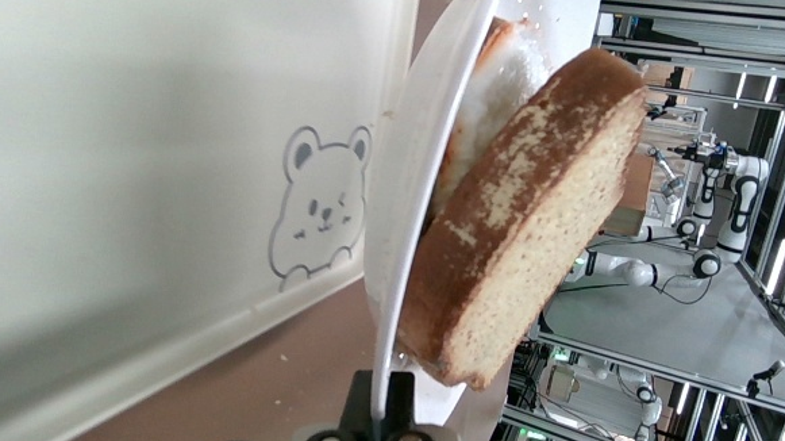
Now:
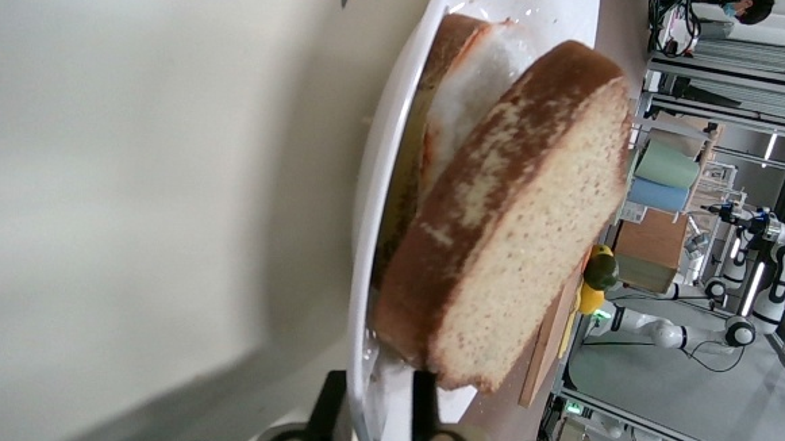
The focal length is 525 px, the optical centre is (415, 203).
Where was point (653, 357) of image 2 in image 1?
[627, 297]
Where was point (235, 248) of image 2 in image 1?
[13, 110]
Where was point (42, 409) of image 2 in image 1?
out of view
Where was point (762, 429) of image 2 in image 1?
[731, 352]
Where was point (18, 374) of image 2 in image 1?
out of view
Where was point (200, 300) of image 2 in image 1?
out of view
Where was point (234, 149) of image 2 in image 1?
out of view
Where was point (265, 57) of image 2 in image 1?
out of view
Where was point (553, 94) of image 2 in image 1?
moved
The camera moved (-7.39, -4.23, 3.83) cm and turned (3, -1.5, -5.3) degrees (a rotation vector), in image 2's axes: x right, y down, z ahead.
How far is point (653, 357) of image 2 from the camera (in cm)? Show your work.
Match in image 1: (627, 297)
Lens distortion: small
Without the rotation = (627, 297) rotated by (-3, 1.5, 5.3) degrees = (635, 347)
Shift in x = 635 − 653 = -18 px
Pixels from centre = 635 − 415 = 220 px
Depth = (focal length × move right − pixels from centre × move ahead) ÷ shift = (525 × (-7.39) − 220 × 3.83) ÷ (-18) = (-3879.75 − 842.6) ÷ (-18) = -4722.35 ÷ (-18) = 262.4 cm
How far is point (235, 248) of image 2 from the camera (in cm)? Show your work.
Match in image 1: (13, 110)
Lens distortion: small
Without the rotation = (13, 110) rotated by (-3, 1.5, 5.3) degrees = (47, 105)
Shift in x = 47 − 235 = -188 px
Pixels from centre = 47 − 415 = -368 px
Depth = (focal length × move right − pixels from centre × move ahead) ÷ shift = (525 × (-7.39) − (-368) × 3.83) ÷ (-188) = (-3879.75 − (-1409.44)) ÷ (-188) = -2470.31 ÷ (-188) = 13.1 cm
